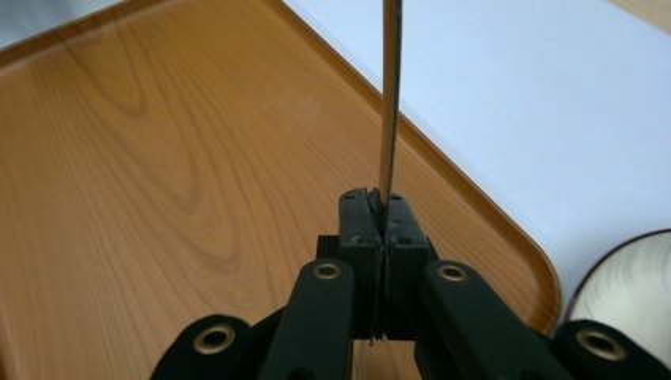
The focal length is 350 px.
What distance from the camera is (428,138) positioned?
22.3 cm

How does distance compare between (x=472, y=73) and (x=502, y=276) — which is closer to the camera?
(x=502, y=276)

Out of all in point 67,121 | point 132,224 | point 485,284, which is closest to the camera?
point 485,284

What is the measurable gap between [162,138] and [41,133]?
88 millimetres

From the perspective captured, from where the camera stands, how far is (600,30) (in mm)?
287

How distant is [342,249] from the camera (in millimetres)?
78

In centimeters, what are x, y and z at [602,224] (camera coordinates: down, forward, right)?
(2.1, 20.8, 16.3)

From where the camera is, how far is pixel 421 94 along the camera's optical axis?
0.26 metres

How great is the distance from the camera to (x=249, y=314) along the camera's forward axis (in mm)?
184

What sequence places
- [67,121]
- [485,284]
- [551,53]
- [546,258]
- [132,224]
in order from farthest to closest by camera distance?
[551,53], [67,121], [132,224], [546,258], [485,284]

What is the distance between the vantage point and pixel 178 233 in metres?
0.20

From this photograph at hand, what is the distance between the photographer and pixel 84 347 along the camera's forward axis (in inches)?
7.01

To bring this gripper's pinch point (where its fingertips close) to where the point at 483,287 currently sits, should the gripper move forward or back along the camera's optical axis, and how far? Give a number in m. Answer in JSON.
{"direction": "back", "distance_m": 0.048}

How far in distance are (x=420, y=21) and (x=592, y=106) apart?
0.15 meters

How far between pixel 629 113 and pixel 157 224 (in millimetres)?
332

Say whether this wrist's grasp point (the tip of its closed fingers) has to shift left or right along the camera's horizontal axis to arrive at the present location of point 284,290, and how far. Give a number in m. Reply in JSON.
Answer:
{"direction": "left", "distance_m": 0.037}

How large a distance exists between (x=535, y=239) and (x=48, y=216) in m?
0.30

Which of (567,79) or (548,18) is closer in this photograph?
(567,79)

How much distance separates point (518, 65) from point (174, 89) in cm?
26.6

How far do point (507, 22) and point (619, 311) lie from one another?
0.24 m

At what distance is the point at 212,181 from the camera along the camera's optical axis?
0.22 m

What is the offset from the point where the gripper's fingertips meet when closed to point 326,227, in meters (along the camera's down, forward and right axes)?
(0.016, 0.093, -0.014)

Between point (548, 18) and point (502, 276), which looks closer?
point (502, 276)

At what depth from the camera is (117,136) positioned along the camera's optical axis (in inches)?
9.41

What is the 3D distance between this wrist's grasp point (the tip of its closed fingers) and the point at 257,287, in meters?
0.10

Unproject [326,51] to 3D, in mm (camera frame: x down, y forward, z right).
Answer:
(-107, 265, -6)

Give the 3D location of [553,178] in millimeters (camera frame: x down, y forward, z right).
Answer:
(-8, 223, 142)
